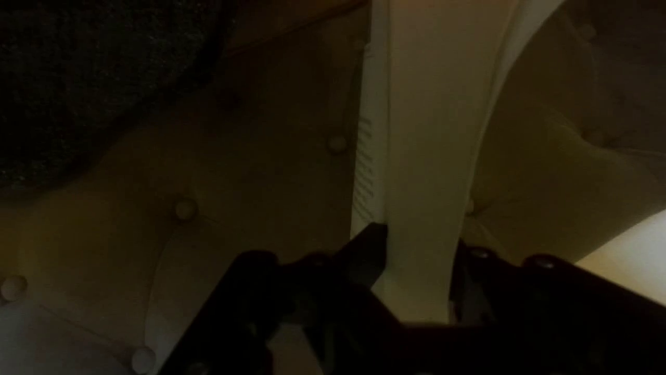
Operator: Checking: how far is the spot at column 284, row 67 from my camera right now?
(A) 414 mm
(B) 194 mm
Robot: (A)
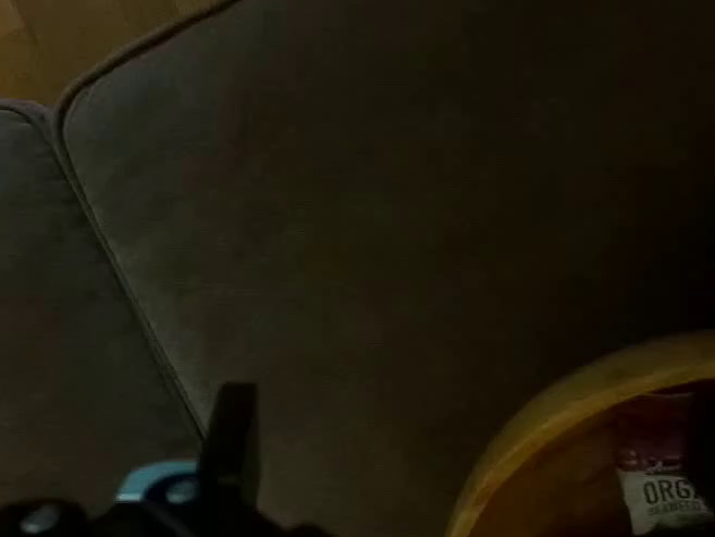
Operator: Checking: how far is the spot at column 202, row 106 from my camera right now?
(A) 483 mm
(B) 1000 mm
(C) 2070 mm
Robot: (A)
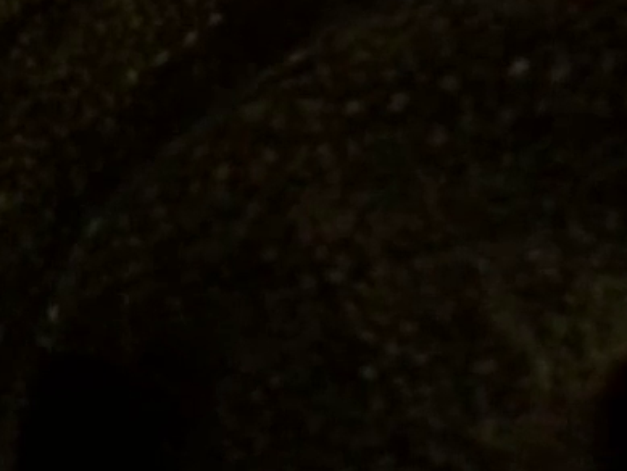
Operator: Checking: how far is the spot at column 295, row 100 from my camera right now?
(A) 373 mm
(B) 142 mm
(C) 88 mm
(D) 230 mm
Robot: (B)
